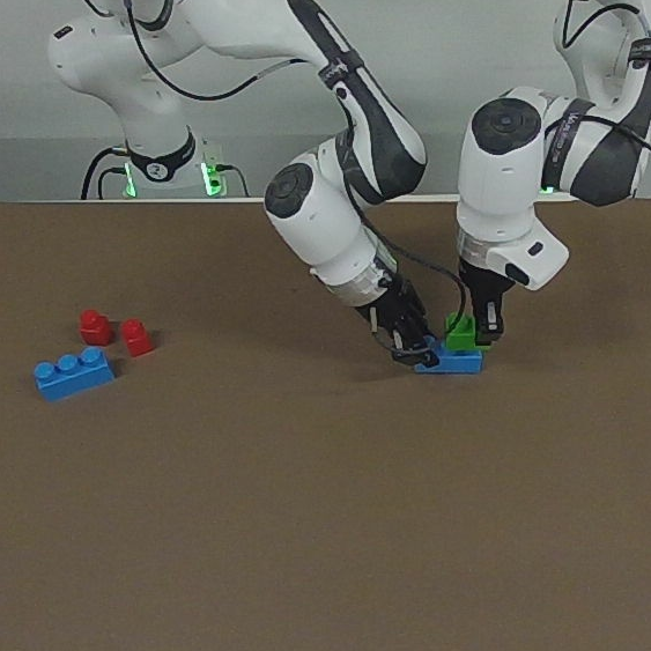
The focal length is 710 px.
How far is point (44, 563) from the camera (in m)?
0.869
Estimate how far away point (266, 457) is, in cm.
95.8
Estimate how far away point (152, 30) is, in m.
1.082
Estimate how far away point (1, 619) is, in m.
0.831
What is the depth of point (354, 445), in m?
0.970
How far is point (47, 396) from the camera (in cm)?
99.2
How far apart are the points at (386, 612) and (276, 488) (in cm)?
21.2
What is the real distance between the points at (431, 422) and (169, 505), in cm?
36.6
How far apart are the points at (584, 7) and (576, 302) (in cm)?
47.4
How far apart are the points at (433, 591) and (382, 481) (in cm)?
15.5
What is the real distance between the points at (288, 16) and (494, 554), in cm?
67.8
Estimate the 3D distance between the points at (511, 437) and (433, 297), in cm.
26.7
